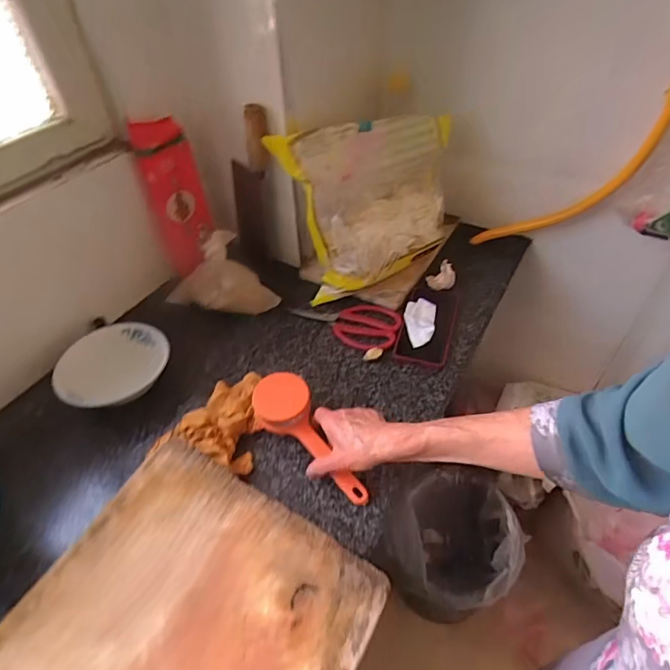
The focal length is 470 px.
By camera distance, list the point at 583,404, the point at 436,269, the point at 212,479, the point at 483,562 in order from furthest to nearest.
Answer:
the point at 483,562
the point at 436,269
the point at 212,479
the point at 583,404

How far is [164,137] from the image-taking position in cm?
72.2

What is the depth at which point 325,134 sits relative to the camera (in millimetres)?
672

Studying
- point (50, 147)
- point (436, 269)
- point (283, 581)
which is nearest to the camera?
point (283, 581)

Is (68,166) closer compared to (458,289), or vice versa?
(68,166)

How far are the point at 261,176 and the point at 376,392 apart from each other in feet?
1.288

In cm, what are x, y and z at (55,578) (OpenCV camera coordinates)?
(-26.9, 23.4, 45.0)

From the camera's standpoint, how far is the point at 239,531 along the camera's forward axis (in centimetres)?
48.0

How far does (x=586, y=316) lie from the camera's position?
0.975 metres

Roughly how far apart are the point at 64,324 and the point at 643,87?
980 mm

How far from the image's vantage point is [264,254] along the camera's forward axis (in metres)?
0.880

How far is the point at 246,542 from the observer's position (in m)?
0.475

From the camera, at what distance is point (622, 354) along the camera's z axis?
0.962m

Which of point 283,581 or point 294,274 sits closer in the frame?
point 283,581

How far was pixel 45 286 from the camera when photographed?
2.247 ft

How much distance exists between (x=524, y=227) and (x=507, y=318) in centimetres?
37.6

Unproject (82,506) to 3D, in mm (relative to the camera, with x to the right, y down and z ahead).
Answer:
(-303, 206, 560)

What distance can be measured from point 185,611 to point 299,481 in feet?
0.603

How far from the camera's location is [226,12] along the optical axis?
717mm

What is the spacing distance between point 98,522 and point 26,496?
139mm

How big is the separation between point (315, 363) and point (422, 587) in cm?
54.1

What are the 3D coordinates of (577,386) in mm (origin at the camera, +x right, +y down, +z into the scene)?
(571, 121, 1101)

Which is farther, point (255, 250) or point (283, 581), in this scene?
point (255, 250)
